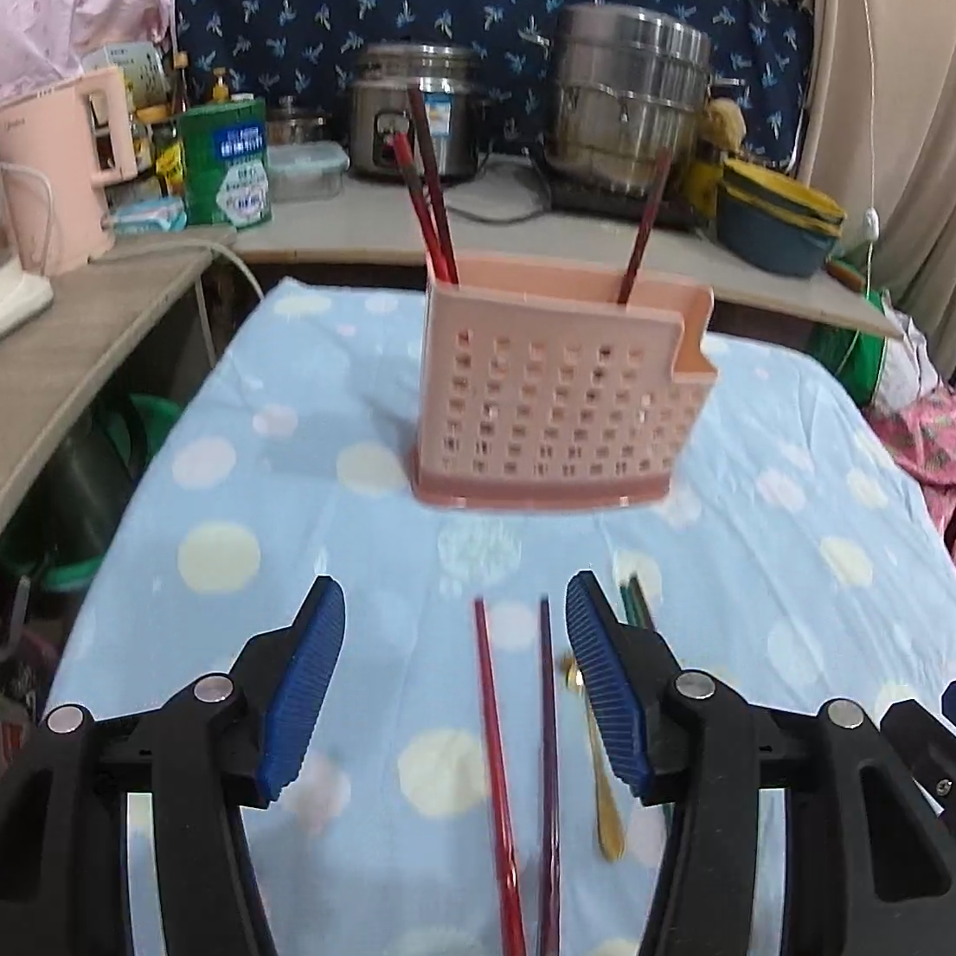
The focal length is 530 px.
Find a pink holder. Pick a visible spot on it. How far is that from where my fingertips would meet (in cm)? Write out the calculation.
Where the fingertips would meet: at (451, 583), depth ≈ 13.1 cm
Pink holder: at (559, 396), depth ≈ 29.3 cm
Ahead = object depth − fingertip depth = 29.3 − 13.1 = 16.2 cm
Right of the fingertips ≈ 6.0 cm
Down from the fingertips ≈ -6.2 cm
Total distance = √(ahead² + right² + down²) = √(16.2² + 6.0² + (-6.2)²) = 18.4 cm
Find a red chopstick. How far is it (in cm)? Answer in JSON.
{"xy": [505, 865], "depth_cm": 18.1}
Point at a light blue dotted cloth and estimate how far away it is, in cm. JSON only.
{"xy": [794, 568], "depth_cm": 31.6}
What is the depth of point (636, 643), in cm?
8.9
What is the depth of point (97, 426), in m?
0.53
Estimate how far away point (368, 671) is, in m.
0.25
